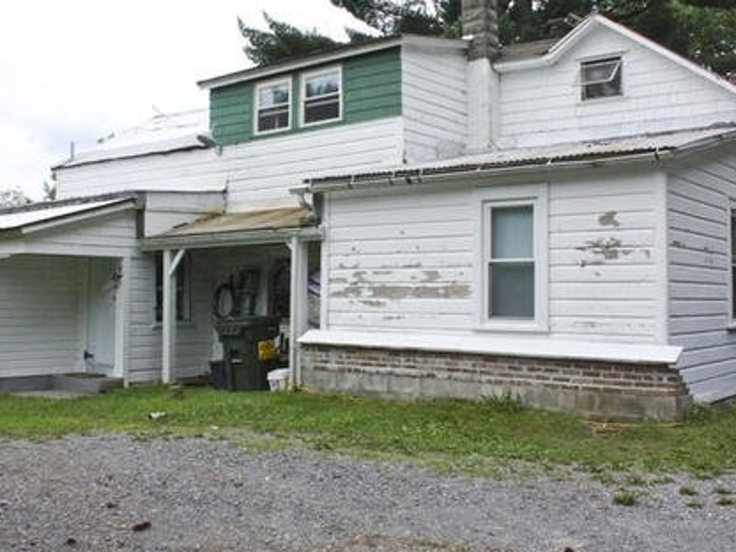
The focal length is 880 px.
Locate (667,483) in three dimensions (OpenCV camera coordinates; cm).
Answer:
(246, 170, 730)

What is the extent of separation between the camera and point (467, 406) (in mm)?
10853

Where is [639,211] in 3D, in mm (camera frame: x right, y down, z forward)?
(3081, -734, 10061)

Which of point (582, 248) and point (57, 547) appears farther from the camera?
point (582, 248)

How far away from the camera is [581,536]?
226 inches

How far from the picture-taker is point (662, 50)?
1415 cm

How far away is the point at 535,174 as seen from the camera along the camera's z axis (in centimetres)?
1077

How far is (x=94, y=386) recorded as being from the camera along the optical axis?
14.8 metres

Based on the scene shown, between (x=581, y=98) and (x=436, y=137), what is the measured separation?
2549mm

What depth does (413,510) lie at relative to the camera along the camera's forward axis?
21.1 ft

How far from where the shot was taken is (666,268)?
32.4ft

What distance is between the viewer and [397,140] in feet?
48.3

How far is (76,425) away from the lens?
1072cm

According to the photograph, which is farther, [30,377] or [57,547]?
[30,377]

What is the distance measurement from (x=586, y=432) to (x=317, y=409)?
360 cm

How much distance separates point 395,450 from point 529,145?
8147mm

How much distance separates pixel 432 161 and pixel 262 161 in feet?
13.4

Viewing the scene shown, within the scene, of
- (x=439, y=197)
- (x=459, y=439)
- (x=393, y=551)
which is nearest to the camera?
(x=393, y=551)

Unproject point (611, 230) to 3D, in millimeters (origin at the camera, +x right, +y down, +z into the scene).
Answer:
(2810, -522, 10235)

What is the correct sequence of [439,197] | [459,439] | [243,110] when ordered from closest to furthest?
[459,439], [439,197], [243,110]

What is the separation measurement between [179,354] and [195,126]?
576 centimetres

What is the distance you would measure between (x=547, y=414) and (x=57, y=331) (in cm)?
980
